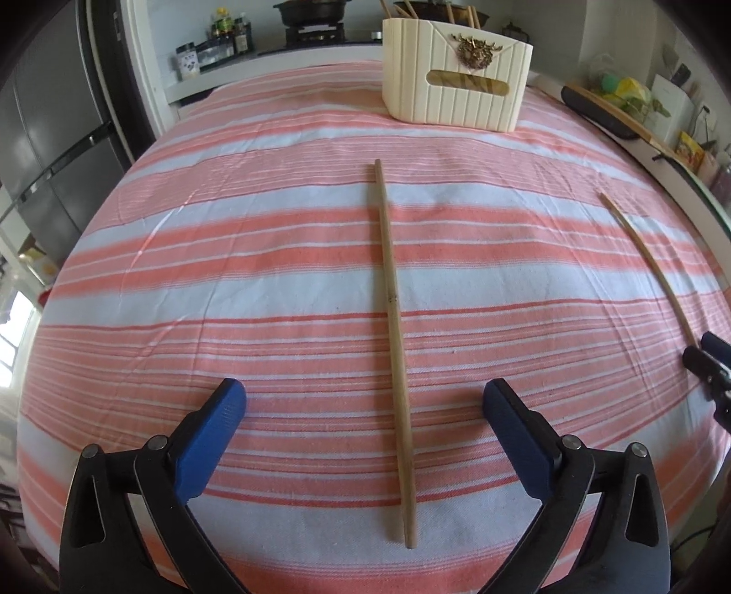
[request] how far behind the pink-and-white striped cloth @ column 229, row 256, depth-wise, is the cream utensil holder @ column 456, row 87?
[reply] about 7.1 centimetres
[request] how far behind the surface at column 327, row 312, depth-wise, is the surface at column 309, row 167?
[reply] about 7.4 centimetres
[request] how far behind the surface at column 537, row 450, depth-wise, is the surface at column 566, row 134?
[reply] about 23.3 centimetres
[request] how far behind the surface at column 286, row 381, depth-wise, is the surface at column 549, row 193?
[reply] about 8.2 centimetres
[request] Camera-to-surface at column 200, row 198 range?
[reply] about 18.9 centimetres
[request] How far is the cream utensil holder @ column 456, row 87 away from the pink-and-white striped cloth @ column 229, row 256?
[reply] about 27.7 centimetres
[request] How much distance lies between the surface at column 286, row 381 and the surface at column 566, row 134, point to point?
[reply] about 48.9 centimetres
